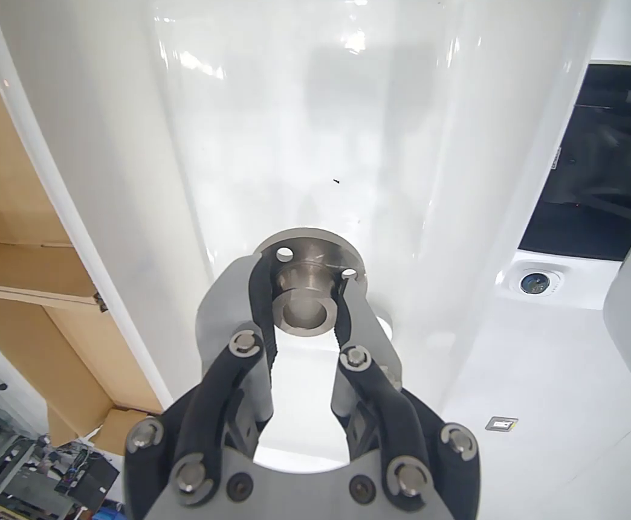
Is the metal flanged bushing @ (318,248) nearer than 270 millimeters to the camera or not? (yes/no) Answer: yes
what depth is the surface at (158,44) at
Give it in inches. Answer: roughly 6.8 inches
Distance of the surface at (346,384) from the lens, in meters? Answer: roughly 0.085 meters
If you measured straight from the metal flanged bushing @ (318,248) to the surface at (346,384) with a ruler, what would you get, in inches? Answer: roughly 2.3 inches
